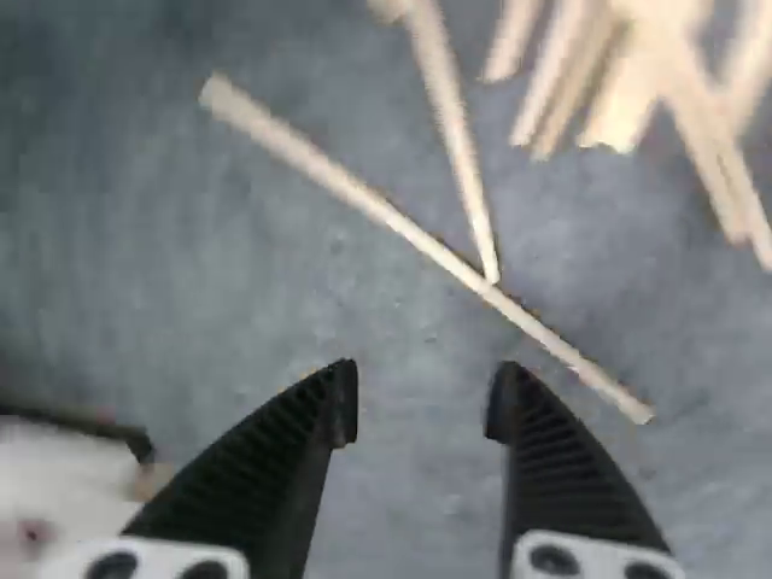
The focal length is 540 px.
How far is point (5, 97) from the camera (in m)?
0.162
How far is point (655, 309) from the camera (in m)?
0.193
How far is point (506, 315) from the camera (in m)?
0.193
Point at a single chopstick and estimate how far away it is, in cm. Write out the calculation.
Pixel: (411, 234)
Edge pixels: (204, 84), (649, 420)
Size in the image = √((649 − 204)² + (420 − 84)²) = 558 px
Actual size ≈ 19.8 cm
Depth = focal length × actual size ÷ size in the image = 540 × 19.8 ÷ 558 = 19.2 cm
